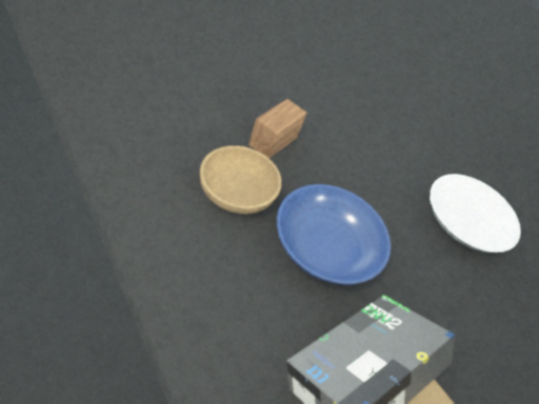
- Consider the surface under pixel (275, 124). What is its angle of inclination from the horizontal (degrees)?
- about 1°
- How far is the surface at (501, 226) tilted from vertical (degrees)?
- about 51°
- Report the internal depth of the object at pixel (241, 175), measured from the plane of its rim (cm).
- about 2.2 cm
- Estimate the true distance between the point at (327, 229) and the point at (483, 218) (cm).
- about 23.0 cm
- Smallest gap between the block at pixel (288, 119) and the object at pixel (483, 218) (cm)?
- about 18.5 cm
